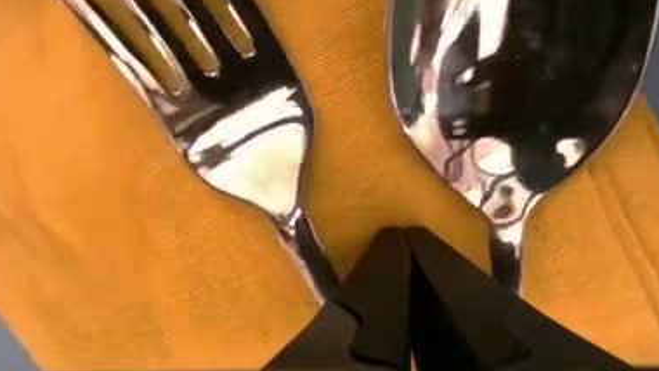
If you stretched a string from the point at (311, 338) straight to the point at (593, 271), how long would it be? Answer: 6.7 centimeters
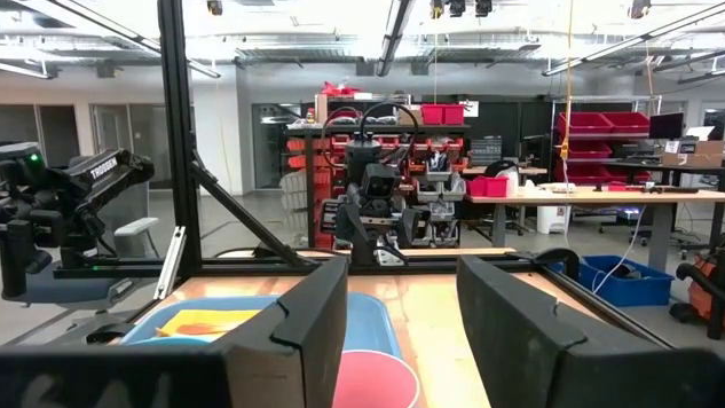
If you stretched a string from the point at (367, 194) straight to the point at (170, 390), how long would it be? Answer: 57.7 centimeters
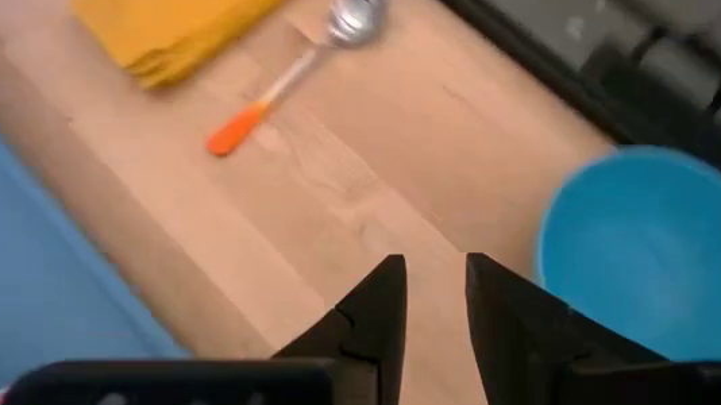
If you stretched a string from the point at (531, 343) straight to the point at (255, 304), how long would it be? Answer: 25.8 centimeters
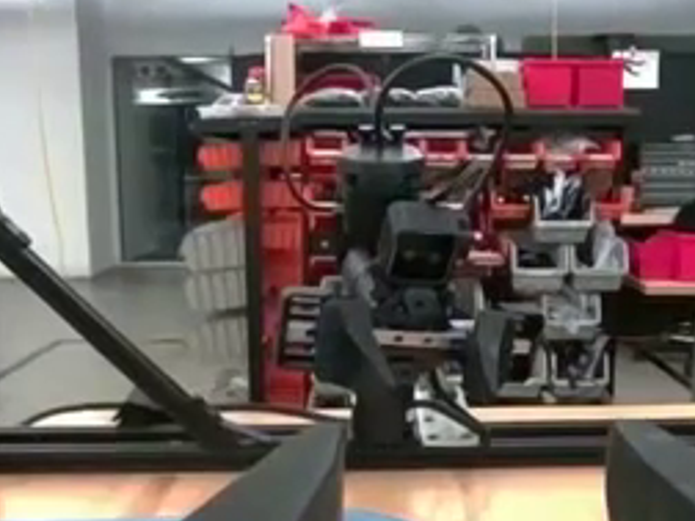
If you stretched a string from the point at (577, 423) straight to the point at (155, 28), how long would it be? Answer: 504.0 centimeters
